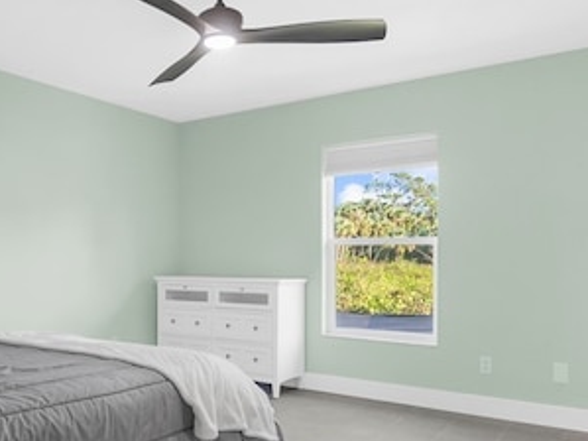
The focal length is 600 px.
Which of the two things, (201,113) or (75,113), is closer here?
(75,113)

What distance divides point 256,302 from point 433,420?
61.4 inches

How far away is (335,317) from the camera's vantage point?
521 centimetres

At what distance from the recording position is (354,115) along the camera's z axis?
5109 mm

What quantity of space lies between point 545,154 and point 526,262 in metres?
0.74

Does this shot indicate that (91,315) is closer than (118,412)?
No

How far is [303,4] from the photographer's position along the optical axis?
3.34 m

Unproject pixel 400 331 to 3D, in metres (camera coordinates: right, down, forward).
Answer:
(0.80, 0.89, 4.97)

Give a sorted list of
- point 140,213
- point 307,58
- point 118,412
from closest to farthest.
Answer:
1. point 118,412
2. point 307,58
3. point 140,213

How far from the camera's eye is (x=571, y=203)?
4370 mm

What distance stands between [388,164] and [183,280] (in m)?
1.97

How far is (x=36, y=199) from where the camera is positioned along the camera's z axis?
4.35 m

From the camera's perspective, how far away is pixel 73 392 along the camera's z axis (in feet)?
6.15

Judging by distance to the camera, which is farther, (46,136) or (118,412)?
(46,136)

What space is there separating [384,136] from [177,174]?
207 centimetres

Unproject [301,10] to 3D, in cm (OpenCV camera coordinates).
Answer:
(2, -114, 341)

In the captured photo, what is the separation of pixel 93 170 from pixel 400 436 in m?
3.10

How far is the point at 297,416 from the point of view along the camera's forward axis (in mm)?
4291

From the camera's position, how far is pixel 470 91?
4706 millimetres

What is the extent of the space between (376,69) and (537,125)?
3.71 ft

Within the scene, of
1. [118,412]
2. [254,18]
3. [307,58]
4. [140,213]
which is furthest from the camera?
[140,213]

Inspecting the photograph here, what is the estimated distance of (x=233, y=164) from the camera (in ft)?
18.5

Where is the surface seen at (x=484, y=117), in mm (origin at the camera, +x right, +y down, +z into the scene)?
(1306, -725, 4658)
